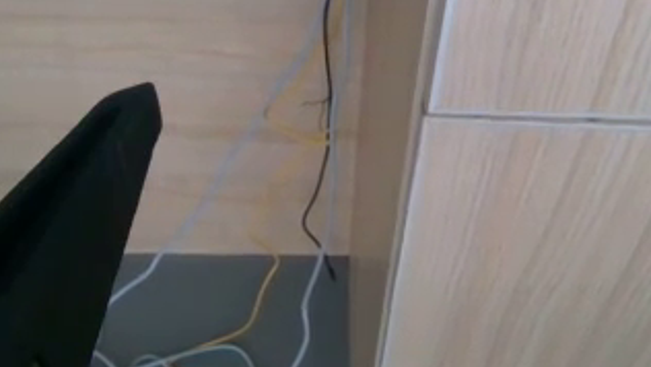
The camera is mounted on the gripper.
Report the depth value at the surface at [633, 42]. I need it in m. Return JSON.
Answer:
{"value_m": 0.328}
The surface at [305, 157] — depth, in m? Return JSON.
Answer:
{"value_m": 1.123}
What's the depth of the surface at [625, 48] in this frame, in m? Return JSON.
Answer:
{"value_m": 0.330}
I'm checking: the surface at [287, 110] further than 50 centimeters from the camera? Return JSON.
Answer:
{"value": true}
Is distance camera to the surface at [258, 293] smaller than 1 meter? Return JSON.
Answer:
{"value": false}
